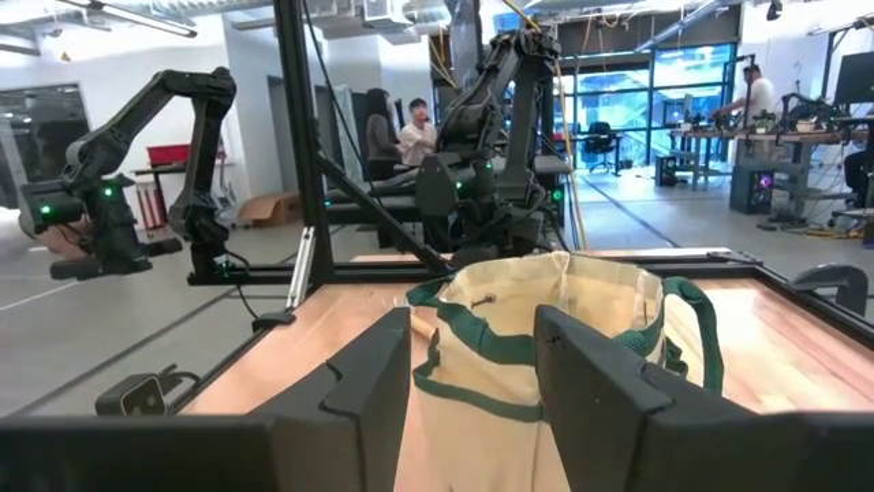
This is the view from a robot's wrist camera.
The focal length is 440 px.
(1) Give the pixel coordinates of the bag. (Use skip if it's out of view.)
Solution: 478,372
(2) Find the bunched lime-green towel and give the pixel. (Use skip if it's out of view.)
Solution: skip
